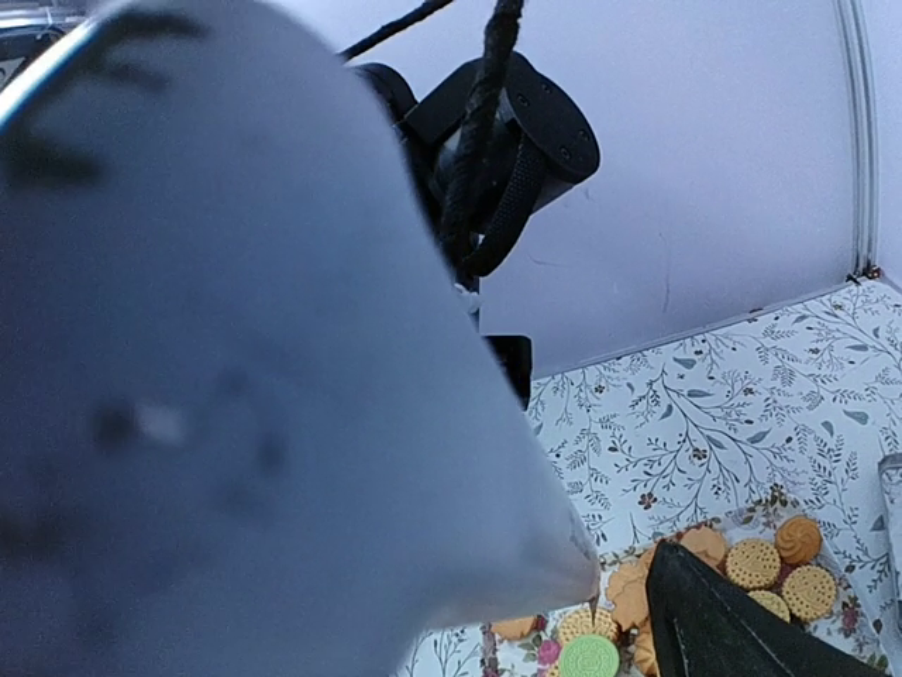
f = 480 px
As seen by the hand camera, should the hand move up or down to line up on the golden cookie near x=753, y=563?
down
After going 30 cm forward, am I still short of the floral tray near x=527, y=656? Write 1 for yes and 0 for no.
0
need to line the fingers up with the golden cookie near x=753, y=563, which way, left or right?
right
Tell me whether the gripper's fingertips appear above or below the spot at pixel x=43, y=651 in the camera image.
above
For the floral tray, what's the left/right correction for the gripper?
right by 5.9 cm
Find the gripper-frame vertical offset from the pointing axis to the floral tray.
down by 28.0 cm
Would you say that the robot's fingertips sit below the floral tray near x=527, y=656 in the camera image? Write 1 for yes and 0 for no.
0
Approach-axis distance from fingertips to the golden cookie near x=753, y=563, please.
13.2 cm
